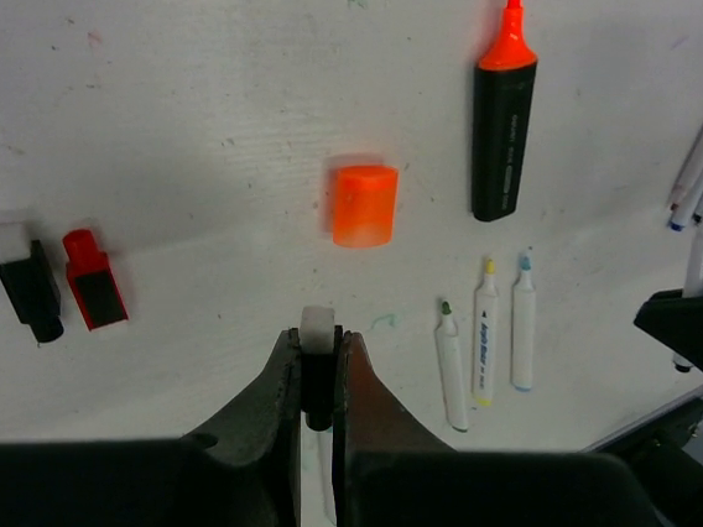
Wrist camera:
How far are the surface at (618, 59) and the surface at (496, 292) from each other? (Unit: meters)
0.133 meters

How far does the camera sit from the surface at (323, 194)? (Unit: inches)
7.7 inches

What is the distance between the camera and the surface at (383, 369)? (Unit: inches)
10.4 inches

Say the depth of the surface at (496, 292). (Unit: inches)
10.5 inches

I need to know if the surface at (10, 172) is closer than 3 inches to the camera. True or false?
False

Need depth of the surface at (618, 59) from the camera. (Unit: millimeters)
236 millimeters

